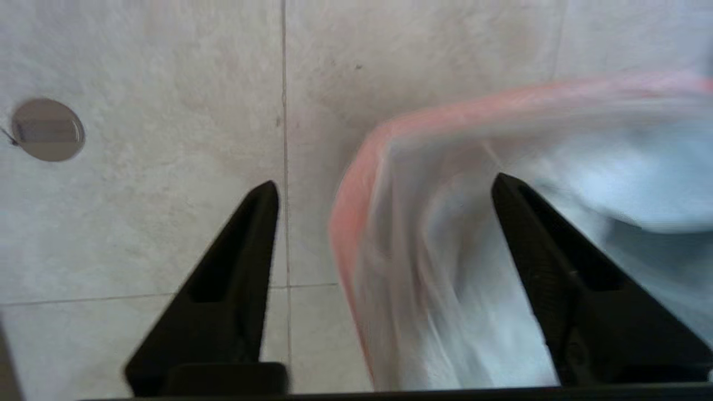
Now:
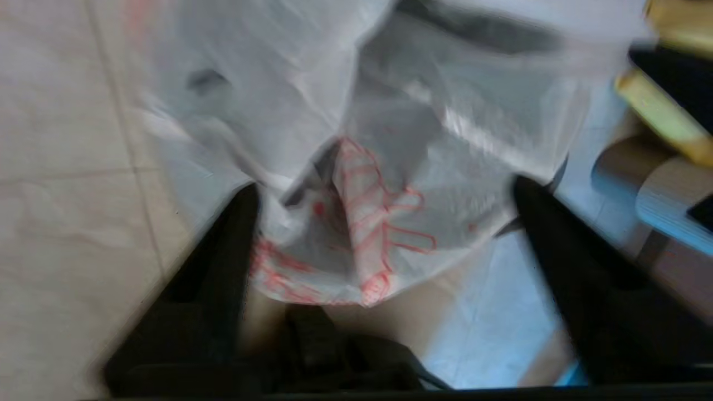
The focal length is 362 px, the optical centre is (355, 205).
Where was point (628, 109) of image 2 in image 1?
out of view
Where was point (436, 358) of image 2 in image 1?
out of view
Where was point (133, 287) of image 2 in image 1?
out of view
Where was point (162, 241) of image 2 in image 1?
[298, 359]
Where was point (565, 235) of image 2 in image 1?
on the gripper
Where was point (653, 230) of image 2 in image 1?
out of view
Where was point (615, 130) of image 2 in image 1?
out of view
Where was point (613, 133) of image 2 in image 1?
out of view
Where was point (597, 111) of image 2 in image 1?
out of view
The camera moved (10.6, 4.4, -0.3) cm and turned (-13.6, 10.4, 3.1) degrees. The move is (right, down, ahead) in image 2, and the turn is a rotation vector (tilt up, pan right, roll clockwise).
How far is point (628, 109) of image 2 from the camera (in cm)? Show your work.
Match in image 1: out of view, so can't triangulate
Depth ≈ 67.5 cm
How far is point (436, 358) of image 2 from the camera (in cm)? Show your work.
Match in image 1: out of view, so can't triangulate
Depth ≈ 89.2 cm
